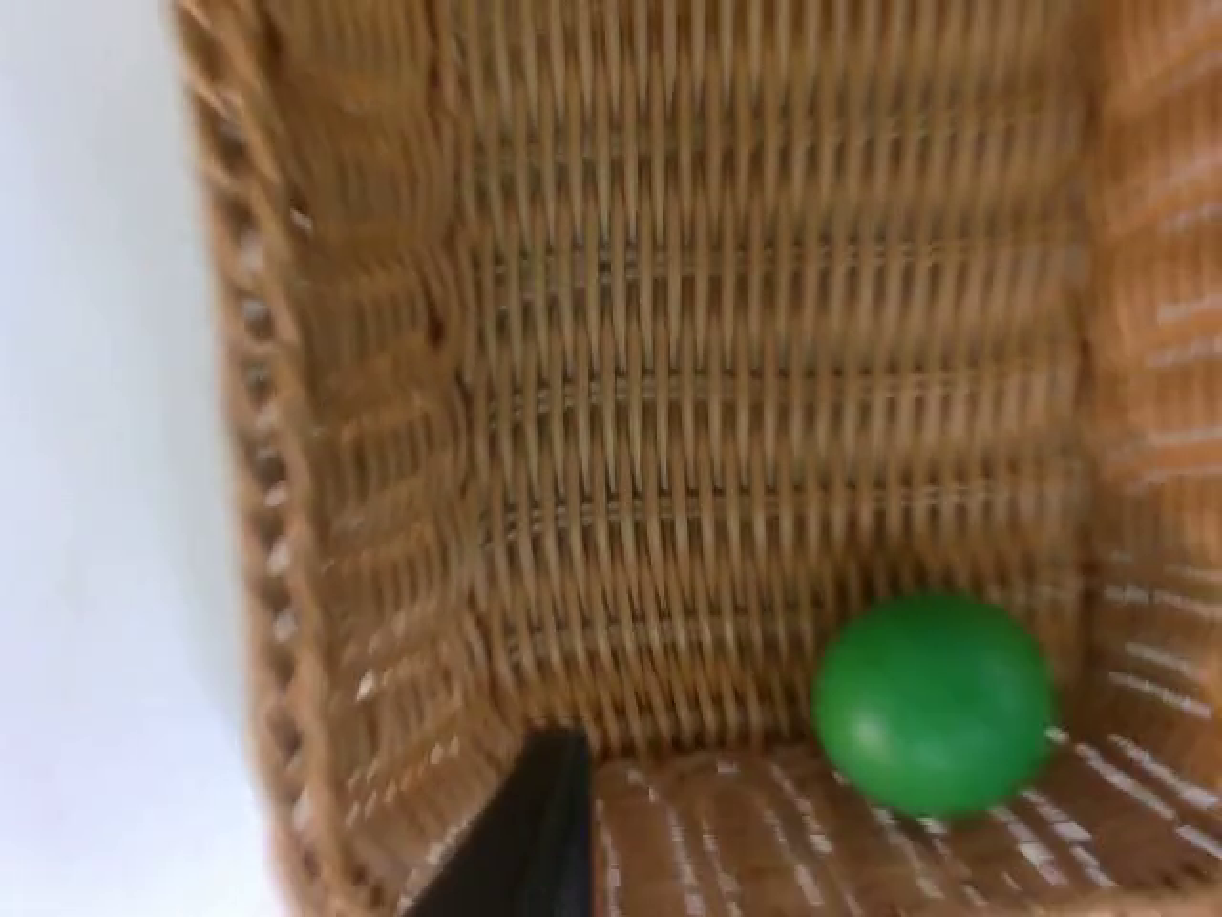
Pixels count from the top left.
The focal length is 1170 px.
> how far away is the basket from the camera in this shot
Tell me briefly.
It's 0.197 metres away.
> How far away from the viewer does the green ball sit? Tell me briefly.
0.205 metres, roughly.
> Is the breadth of the green ball smaller than 0.02 metres? Yes or no?
no
